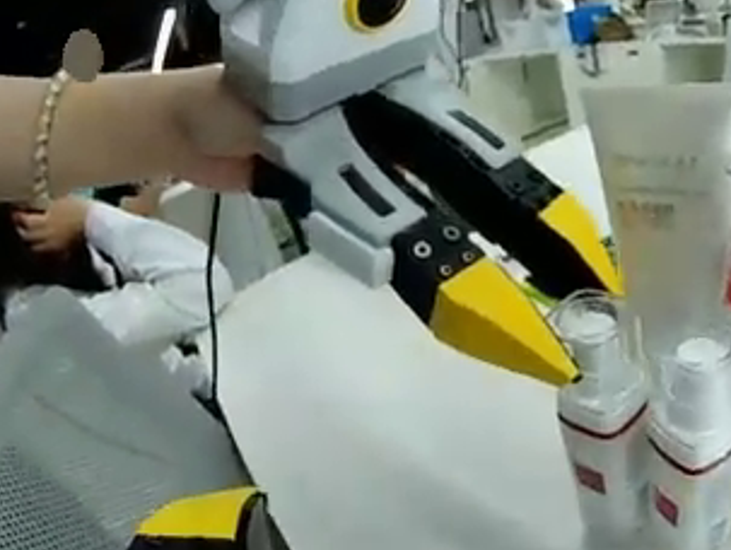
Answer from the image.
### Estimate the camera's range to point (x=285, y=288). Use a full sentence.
The photo places point (x=285, y=288) at a depth of 62.6 cm.

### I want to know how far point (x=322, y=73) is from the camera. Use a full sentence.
Measured from the camera, point (x=322, y=73) is 16.5 cm away.

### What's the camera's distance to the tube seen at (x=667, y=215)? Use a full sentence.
Relative to the camera, the tube seen at (x=667, y=215) sits at a depth of 15.6 cm.

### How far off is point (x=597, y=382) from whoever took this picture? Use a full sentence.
Relative to the camera, point (x=597, y=382) sits at a depth of 14.5 cm.

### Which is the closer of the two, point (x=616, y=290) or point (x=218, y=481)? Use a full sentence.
Checking point (x=616, y=290) against point (x=218, y=481), the one with less depth is point (x=616, y=290).

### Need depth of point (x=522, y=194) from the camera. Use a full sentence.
Judging by eye, point (x=522, y=194) is 17.2 cm from the camera.

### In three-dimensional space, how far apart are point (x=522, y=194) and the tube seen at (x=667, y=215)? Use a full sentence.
The straight-line distance between point (x=522, y=194) and the tube seen at (x=667, y=215) is 5.4 cm.

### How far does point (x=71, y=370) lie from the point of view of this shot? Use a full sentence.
From the viewpoint of this photo, point (x=71, y=370) is 29.4 cm away.

